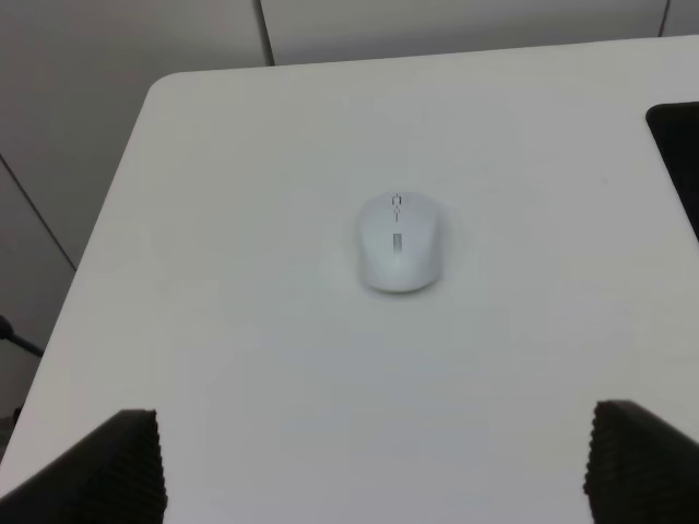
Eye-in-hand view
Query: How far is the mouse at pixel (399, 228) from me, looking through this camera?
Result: 458 millimetres
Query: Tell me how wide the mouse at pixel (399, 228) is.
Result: 57 millimetres
